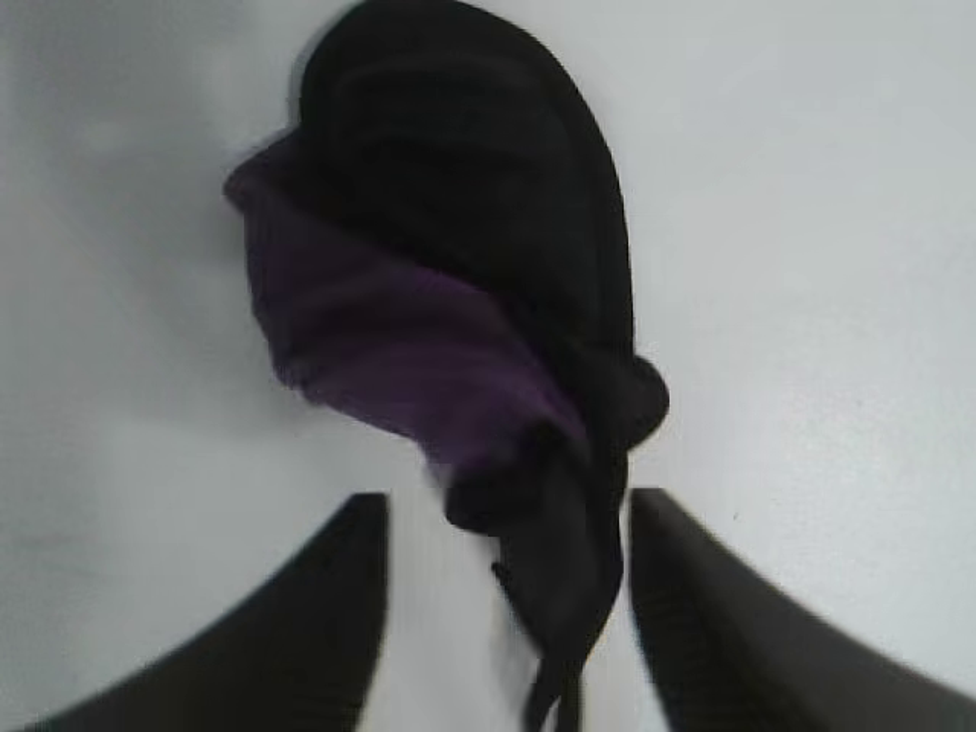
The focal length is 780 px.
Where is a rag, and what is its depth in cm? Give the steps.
Pixel: (444, 275)
Endpoints: (311, 402), (633, 325)
Apparent span = sqrt((633 - 311)^2 + (402 - 325)^2) = 331 px
Real span: about 9.1 cm
Depth = focal length * real span / apparent span = 780 * 9.1 / 331 = 21.4 cm
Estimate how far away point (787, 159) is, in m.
0.214
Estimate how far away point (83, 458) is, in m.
0.224
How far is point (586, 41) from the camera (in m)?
0.213
